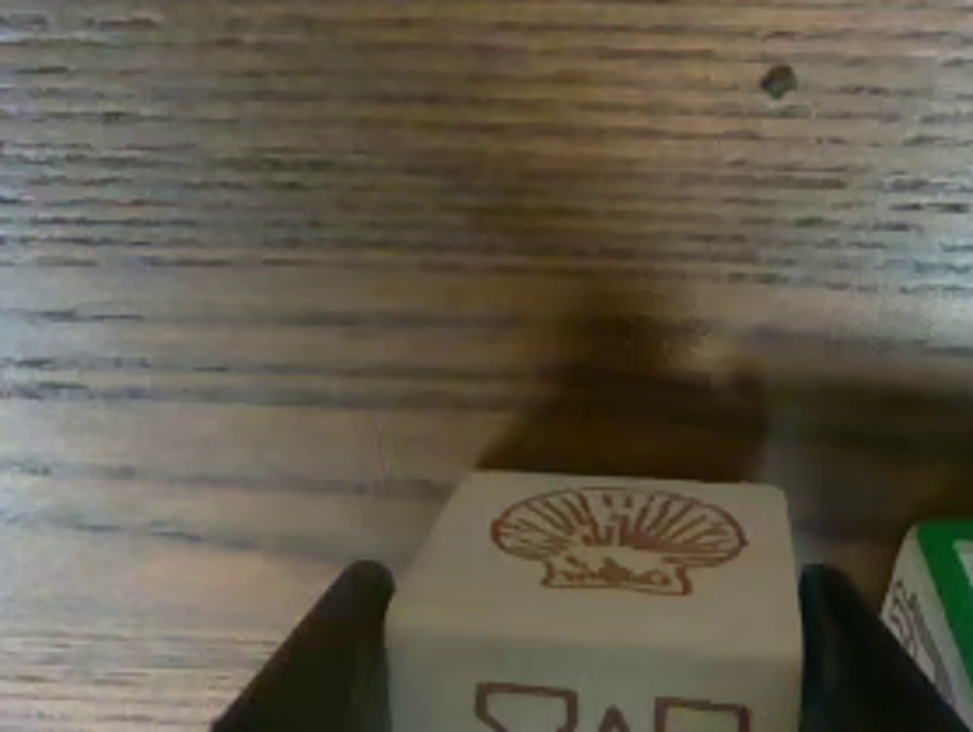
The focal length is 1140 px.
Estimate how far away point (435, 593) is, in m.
0.083
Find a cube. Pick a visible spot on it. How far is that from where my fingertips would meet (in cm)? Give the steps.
Where the fingertips would meet: pixel (586, 627), depth: about 9.5 cm
Cube: pixel (593, 614), depth: about 8.2 cm
Forward = object depth - fingertip depth = 8.2 - 9.5 = -1.3 cm
Right of the fingertips: about 0.1 cm
Down from the fingertips: about -0.6 cm
Total distance = sqrt(forward^2 + right^2 + down^2) = sqrt((-1.3)^2 + 0.1^2 + (-0.6)^2) = 1.4 cm
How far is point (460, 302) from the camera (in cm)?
10.3
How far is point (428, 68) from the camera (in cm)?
9.4
